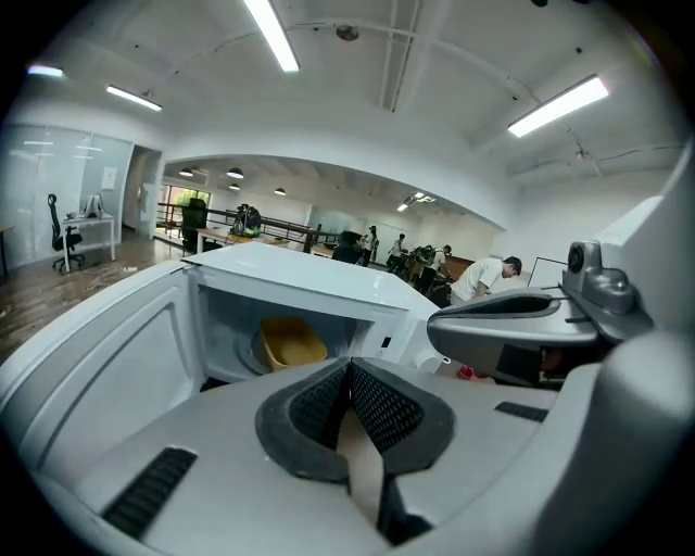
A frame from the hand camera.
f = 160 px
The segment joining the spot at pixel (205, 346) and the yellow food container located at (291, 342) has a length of 0.194m.
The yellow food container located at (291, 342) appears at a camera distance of 0.378m.
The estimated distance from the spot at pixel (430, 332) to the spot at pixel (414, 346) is 0.144m.
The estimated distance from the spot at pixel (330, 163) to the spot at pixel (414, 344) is 2.819m.
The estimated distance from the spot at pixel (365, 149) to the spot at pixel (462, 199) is 1.784m.
